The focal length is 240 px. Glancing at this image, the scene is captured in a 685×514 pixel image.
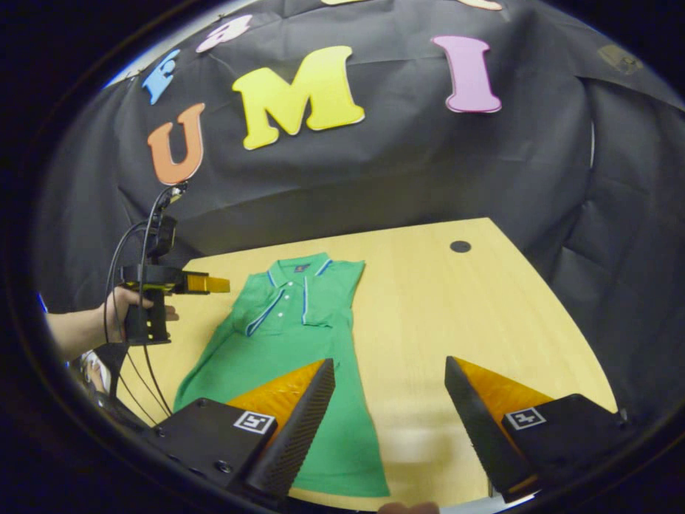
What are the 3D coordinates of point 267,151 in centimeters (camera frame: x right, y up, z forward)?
(-22.2, 32.8, 58.3)

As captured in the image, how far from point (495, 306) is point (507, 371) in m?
0.142

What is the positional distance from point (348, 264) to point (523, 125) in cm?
64.3

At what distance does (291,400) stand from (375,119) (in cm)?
62.0

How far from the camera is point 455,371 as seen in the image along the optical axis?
0.112 metres

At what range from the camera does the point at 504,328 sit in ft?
0.966

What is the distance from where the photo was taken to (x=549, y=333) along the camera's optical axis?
0.802 feet

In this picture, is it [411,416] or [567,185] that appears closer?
[411,416]

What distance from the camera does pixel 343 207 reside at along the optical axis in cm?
66.1

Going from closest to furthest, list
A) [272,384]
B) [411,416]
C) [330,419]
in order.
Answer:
[272,384] < [411,416] < [330,419]

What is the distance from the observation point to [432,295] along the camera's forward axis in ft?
1.350

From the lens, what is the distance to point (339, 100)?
47.7cm

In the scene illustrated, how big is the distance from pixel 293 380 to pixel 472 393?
0.313ft

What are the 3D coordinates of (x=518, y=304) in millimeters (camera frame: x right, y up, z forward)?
(299, -95, 320)

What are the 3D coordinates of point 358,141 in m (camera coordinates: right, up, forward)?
(0.028, 0.330, 0.536)

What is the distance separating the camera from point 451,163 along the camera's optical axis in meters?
0.529

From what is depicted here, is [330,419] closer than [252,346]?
Yes

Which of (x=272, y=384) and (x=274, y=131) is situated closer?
(x=272, y=384)

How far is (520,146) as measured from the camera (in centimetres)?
44.2

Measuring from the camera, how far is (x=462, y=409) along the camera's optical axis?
0.089 meters

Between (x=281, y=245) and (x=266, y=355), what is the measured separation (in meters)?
0.454

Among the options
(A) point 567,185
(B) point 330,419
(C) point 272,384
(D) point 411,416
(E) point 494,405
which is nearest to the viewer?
(E) point 494,405

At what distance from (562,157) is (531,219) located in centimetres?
26.3
